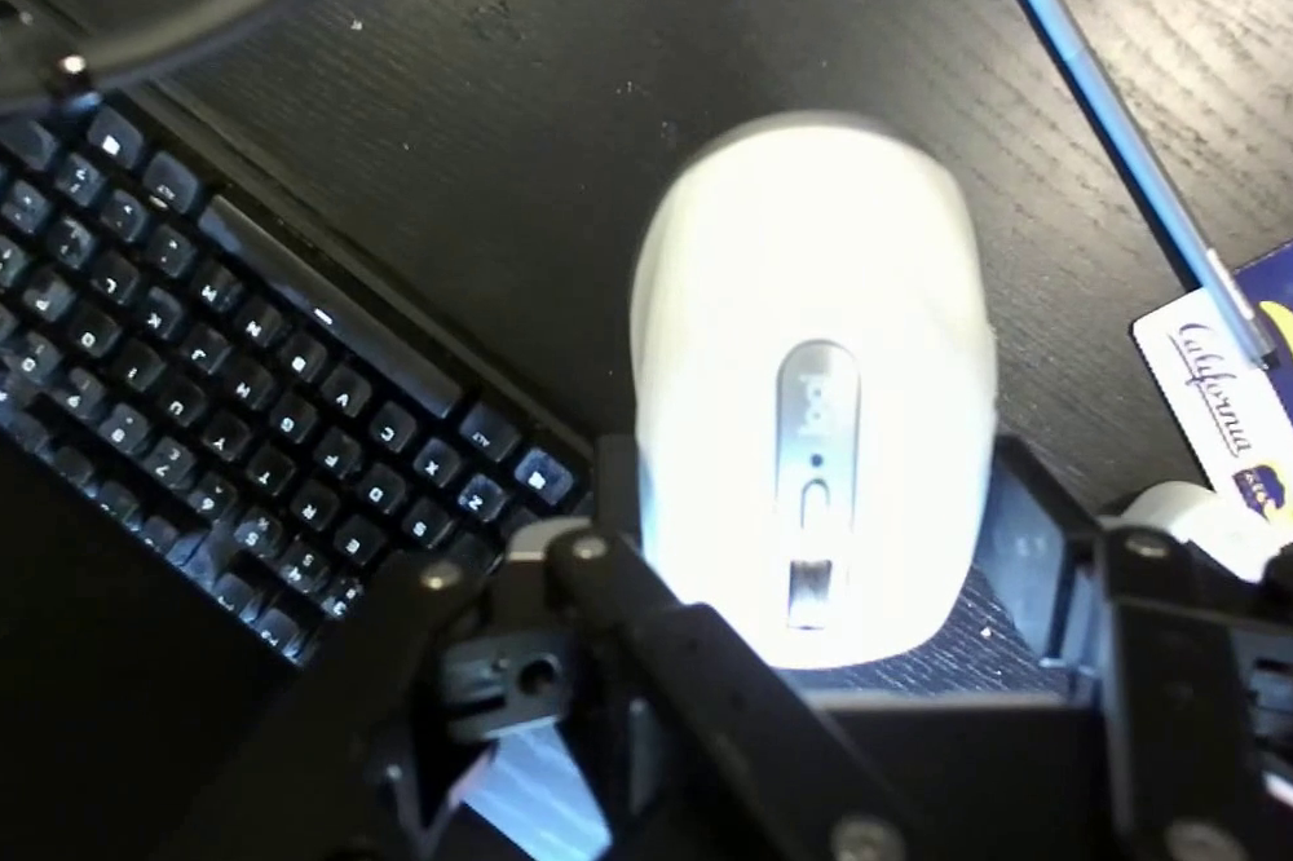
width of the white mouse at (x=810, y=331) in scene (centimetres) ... 6
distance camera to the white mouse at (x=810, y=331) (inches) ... 6
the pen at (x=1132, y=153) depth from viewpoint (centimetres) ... 31
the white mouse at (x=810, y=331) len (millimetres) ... 99
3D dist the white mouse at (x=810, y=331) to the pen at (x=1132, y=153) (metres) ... 0.22
